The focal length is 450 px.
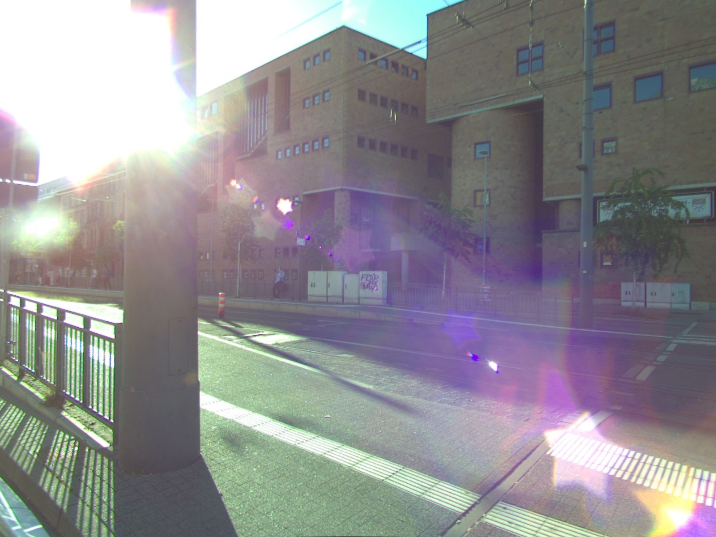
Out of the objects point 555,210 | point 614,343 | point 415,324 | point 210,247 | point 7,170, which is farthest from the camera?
point 210,247

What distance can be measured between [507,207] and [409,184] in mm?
11234

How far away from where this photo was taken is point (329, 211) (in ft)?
135

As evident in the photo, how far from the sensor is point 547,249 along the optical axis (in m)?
28.8

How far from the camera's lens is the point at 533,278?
3234 centimetres

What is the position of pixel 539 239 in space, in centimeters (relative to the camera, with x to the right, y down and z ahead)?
(1439, -222, 3574)

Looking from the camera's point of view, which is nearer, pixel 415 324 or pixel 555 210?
pixel 415 324

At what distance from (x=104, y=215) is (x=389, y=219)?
46976 mm

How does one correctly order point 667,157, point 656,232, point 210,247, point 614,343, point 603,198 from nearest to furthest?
point 614,343, point 656,232, point 667,157, point 603,198, point 210,247

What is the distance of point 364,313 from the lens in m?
14.9

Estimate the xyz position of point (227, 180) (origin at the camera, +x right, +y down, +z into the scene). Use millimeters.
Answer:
(-13875, -9100, 47232)

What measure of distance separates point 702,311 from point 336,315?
20.3 metres

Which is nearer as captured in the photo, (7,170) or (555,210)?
(7,170)

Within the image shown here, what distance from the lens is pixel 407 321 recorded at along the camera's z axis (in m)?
13.8

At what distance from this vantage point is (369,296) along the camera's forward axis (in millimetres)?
17999

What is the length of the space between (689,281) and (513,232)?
33.6 ft

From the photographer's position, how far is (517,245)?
3116cm

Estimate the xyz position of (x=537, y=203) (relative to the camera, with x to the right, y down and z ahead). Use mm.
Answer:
(13383, -4720, 33487)

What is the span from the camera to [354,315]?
1499 centimetres

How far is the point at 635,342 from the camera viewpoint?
1048 centimetres

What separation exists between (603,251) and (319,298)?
59.0 feet

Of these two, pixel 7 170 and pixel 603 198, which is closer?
pixel 7 170

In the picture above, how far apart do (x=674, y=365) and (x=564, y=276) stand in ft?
71.6
